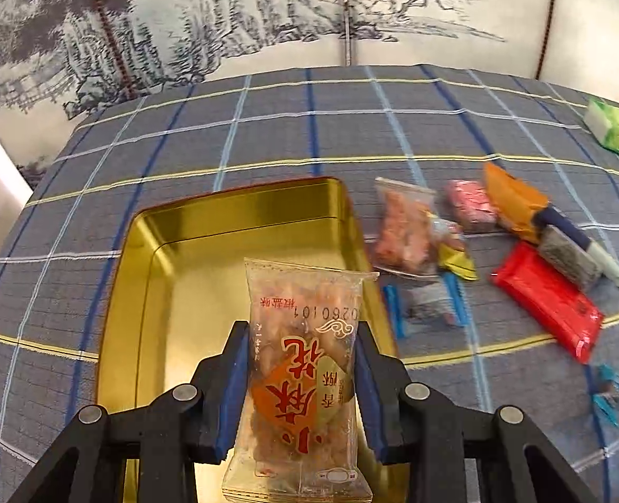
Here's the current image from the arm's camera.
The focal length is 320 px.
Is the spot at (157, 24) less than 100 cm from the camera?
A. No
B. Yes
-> B
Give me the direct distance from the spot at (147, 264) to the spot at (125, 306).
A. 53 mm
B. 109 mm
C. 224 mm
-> A
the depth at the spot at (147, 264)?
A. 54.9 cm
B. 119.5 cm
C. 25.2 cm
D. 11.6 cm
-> C
